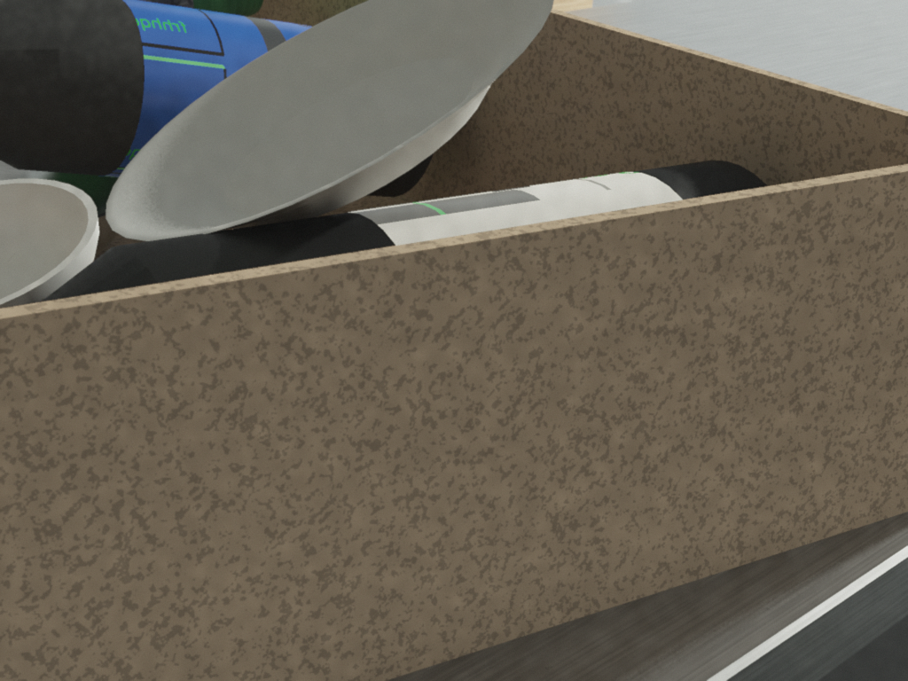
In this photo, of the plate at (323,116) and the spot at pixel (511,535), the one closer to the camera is the spot at pixel (511,535).
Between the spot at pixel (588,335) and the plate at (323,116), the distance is 0.20 m.
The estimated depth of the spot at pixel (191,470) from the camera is 0.36 m.
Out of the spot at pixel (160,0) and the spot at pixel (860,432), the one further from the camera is the spot at pixel (160,0).
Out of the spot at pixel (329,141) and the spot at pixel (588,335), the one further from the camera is the spot at pixel (329,141).
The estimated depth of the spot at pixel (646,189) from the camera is 0.54 m.
